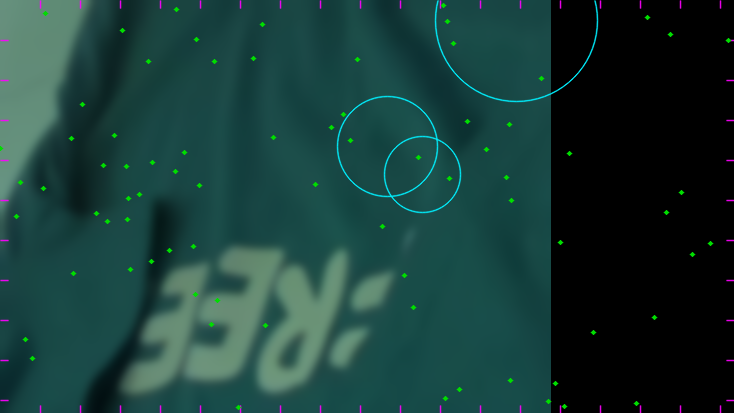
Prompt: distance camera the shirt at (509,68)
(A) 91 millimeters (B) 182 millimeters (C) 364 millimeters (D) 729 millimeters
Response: (C) 364 millimeters

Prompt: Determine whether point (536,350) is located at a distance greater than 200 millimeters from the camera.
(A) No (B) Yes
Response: (B) Yes

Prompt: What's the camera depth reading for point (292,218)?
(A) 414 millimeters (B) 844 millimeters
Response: (A) 414 millimeters

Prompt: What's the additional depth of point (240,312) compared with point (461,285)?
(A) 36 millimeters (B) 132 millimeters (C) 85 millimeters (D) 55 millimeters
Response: (C) 85 millimeters

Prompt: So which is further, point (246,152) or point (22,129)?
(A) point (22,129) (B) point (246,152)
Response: (A) point (22,129)

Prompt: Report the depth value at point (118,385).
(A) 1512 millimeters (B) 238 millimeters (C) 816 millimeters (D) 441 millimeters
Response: (D) 441 millimeters

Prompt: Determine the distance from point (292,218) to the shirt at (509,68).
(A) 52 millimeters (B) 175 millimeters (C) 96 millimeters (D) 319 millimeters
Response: (C) 96 millimeters

